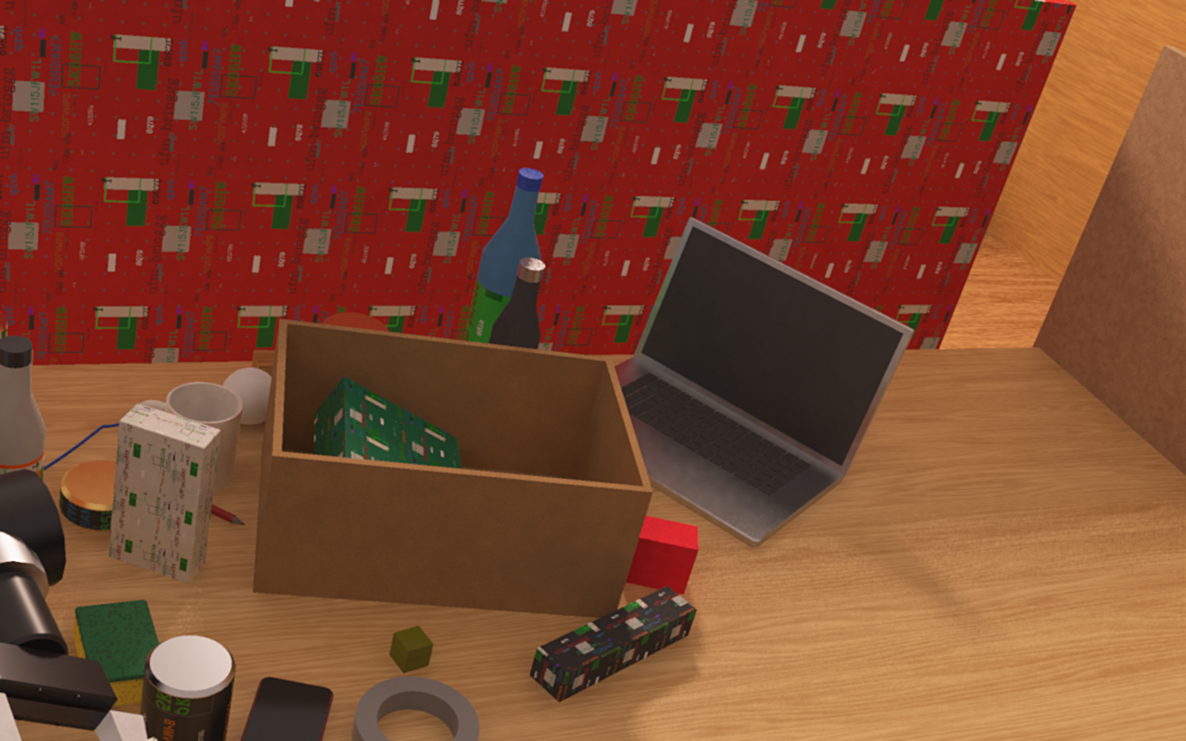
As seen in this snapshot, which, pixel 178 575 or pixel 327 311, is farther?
pixel 327 311

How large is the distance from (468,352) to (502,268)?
0.584ft

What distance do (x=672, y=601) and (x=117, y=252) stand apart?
904mm

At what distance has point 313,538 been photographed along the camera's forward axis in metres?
1.463

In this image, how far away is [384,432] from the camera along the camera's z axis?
1603mm

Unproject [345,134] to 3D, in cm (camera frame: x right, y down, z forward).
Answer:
(-33.3, -31.7, 198.4)

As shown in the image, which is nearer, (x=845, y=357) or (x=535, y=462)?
(x=535, y=462)

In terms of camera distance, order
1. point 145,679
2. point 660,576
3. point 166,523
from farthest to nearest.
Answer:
point 660,576
point 166,523
point 145,679

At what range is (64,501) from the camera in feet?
4.936

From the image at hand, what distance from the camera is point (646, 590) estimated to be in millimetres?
1635

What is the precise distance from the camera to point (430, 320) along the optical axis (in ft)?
7.235

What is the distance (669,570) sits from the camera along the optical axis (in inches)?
64.03

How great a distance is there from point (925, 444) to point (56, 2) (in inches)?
49.74

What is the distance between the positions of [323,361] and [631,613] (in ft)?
1.460

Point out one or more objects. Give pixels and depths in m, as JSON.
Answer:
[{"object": "sponge", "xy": [117, 643], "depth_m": 1.335}, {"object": "block", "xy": [664, 555], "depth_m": 1.617}]

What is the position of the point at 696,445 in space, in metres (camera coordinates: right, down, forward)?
(0.133, 0.096, 1.894)

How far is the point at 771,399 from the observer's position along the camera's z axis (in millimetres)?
1959

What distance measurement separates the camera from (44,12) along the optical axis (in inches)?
68.75
